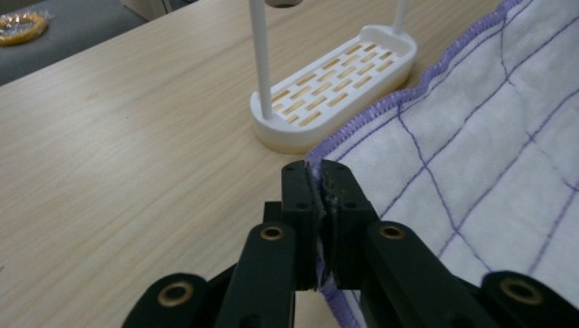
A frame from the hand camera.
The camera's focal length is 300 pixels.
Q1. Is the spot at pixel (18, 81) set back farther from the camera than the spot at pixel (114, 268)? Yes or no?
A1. Yes

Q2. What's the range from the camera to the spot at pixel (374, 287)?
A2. 7.0 centimeters

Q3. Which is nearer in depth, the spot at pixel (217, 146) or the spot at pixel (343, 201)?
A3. The spot at pixel (343, 201)

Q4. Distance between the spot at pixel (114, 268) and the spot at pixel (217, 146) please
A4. 10.5 centimeters

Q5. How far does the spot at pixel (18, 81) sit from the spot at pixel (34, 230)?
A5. 19.0 centimeters

